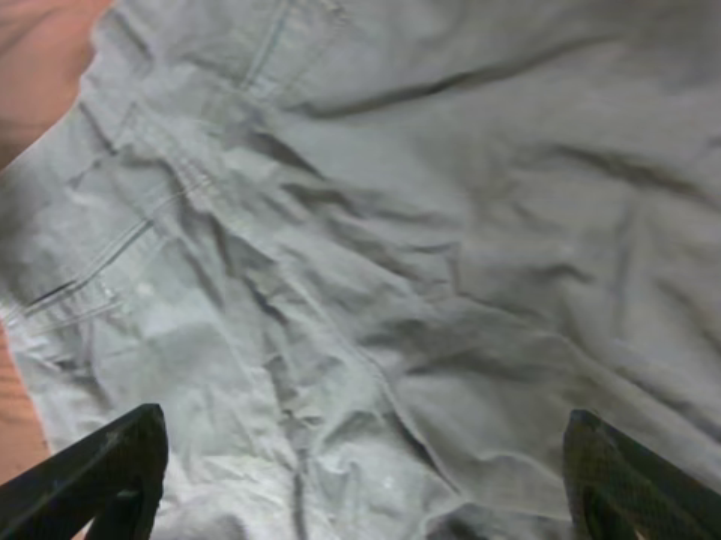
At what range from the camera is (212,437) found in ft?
1.106

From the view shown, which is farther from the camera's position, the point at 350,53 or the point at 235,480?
the point at 235,480

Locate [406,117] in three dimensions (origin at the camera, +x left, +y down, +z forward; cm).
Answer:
(-2.6, -8.5, 27.2)

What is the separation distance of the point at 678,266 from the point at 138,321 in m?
0.334

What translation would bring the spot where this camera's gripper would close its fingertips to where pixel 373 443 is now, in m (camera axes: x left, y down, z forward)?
(-0.007, 0.074, 0.210)

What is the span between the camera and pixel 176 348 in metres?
0.336

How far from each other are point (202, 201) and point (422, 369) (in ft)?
0.575

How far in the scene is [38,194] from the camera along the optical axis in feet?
1.157

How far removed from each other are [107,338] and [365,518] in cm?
22.0

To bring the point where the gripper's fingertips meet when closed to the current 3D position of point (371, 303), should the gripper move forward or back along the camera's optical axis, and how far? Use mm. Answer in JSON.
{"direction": "forward", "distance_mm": 198}

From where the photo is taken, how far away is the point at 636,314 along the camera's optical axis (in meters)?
0.253

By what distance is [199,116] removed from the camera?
1.009 feet

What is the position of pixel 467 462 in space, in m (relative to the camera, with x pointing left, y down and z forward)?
(-0.064, 0.115, 0.290)

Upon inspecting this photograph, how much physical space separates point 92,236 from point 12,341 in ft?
0.392

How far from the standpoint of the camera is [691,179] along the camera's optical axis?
238 millimetres

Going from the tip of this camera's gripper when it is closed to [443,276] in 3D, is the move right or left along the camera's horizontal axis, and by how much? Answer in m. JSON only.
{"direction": "right", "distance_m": 0.047}

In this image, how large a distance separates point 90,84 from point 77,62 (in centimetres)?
1.8

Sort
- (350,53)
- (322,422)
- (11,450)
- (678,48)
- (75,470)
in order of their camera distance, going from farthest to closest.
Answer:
(11,450) > (322,422) > (350,53) > (678,48) > (75,470)

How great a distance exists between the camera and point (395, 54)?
0.883ft

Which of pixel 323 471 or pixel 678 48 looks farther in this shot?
pixel 323 471

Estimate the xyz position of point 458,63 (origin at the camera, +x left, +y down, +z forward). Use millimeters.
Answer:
(-53, -111, 261)

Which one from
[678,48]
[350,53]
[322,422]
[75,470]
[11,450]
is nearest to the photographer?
[75,470]

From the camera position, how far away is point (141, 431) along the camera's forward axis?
3.37 inches

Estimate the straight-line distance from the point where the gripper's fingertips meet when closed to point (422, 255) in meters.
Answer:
0.194

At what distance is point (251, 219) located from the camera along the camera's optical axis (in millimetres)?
307

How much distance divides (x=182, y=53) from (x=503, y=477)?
12.81 inches

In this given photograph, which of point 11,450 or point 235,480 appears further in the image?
point 11,450
